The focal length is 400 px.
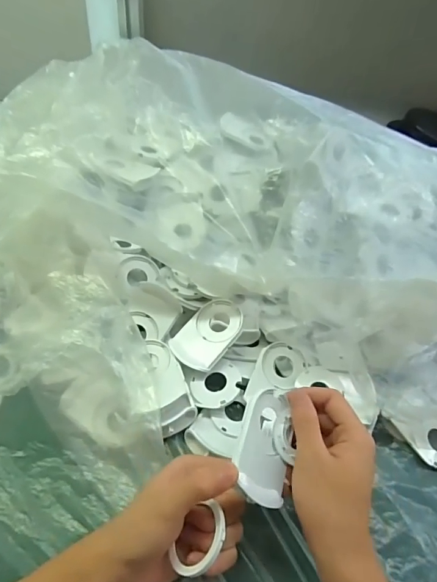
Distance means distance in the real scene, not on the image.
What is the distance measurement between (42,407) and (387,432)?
0.348 m

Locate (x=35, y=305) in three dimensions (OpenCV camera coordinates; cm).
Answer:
(-20.6, 1.7, 45.2)

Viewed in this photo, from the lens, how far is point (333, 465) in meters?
0.291

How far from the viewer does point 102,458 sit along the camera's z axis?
0.370 metres

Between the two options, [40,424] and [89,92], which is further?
[89,92]

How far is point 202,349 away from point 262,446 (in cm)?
14.2

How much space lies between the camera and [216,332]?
439 millimetres

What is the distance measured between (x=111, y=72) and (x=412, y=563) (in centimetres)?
66.5

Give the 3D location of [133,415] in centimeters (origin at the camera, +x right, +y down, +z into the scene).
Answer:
(-7.8, 11.4, 36.9)

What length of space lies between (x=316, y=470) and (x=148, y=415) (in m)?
0.157

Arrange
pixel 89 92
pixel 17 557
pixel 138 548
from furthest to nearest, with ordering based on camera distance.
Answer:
pixel 89 92 → pixel 17 557 → pixel 138 548

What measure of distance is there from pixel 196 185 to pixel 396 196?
246mm

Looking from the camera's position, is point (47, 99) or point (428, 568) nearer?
point (428, 568)

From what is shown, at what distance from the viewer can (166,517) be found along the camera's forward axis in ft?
0.891

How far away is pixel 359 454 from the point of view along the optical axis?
0.298m

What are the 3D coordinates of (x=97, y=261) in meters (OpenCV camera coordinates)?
(-0.135, -0.033, 0.448)

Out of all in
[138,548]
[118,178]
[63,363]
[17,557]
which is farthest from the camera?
[118,178]

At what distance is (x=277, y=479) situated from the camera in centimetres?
30.8

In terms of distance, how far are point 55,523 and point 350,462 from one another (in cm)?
24.6

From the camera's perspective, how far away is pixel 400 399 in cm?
40.4

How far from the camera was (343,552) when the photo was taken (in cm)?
26.7

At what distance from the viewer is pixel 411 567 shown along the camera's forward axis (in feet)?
1.110
